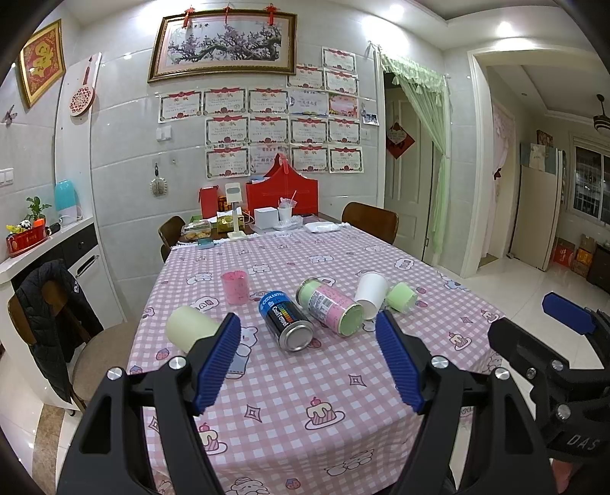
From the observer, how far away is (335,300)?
409 mm

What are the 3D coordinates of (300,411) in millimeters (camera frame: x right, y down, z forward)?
(-9, 209, 262)

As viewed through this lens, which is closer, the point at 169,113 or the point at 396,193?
the point at 169,113

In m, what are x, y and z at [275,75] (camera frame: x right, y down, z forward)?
(-0.201, -1.165, 1.194)

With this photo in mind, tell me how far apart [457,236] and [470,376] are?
99.88 inches

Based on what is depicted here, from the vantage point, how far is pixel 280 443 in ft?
0.71

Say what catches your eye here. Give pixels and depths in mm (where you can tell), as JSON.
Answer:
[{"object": "pink-labelled green-ended canister", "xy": [330, 306], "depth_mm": 404}, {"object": "red gift box", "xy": [281, 190], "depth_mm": 1279}, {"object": "white box", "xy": [265, 217], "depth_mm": 1104}, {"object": "framed blossom painting", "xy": [223, 42]}, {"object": "blue CoolLittle can", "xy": [286, 321], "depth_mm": 360}, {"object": "pink checked tablecloth", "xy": [289, 396], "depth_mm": 287}]

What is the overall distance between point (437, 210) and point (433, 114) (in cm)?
100.1

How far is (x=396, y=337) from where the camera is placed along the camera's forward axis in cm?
9.0

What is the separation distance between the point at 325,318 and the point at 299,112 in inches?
55.63

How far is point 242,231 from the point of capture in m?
1.07

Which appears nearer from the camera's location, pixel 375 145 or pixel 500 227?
pixel 375 145

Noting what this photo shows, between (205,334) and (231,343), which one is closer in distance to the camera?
(231,343)

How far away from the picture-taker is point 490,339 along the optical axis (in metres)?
0.09

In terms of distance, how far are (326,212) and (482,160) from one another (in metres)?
1.64

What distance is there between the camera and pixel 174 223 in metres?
1.05

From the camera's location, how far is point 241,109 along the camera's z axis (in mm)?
1214

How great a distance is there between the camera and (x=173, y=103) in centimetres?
103.5
